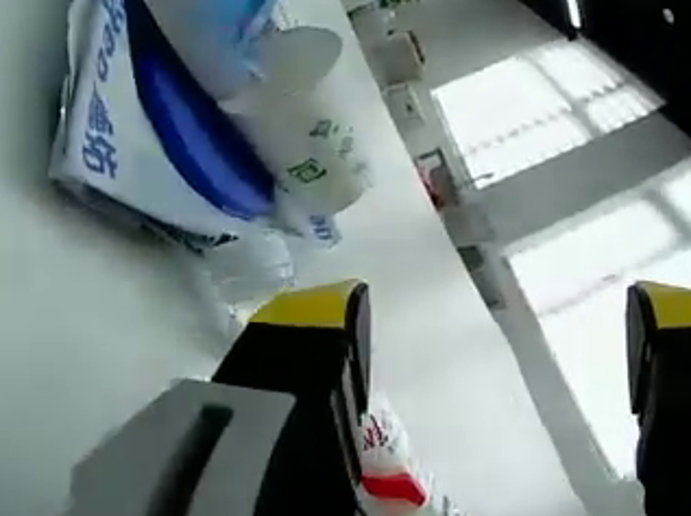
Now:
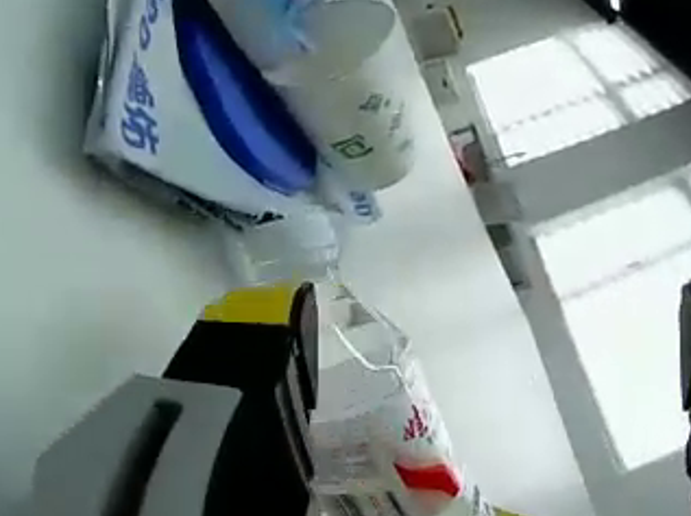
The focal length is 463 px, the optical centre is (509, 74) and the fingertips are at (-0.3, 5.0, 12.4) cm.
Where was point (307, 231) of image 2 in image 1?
[266, 251]
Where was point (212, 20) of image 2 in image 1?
[167, 52]
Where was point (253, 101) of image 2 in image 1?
[209, 129]
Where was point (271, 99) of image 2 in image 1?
[226, 127]
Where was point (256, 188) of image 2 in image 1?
[214, 213]
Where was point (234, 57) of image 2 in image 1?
[189, 88]
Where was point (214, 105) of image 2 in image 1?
[171, 134]
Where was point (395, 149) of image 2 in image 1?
[350, 171]
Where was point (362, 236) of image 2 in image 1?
[323, 258]
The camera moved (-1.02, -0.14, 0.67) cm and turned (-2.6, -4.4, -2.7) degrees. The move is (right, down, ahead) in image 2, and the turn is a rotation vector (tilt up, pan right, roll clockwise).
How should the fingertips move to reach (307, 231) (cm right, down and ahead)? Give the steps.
Match in image 1: (266, 251)
Lens distortion: too large to triangulate
Estimated depth: about 16.3 cm
Right of the camera: about -8.0 cm
Down from the camera: about 6.2 cm
Offset = (right, down, depth) - fingertips = (-8.0, 6.2, 16.3) - (-0.3, 5.0, 12.4) = (-7.7, 1.2, 3.9) cm
Would closing now pinch that exact spot? no
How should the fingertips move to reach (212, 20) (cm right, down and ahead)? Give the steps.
Match in image 1: (167, 52)
Lens distortion: too large to triangulate
Estimated depth: about 15.9 cm
Right of the camera: about -12.0 cm
Down from the camera: about -2.2 cm
Offset = (right, down, depth) - fingertips = (-12.0, -2.2, 15.9) - (-0.3, 5.0, 12.4) = (-11.7, -7.2, 3.5) cm
Would closing now pinch that exact spot? no
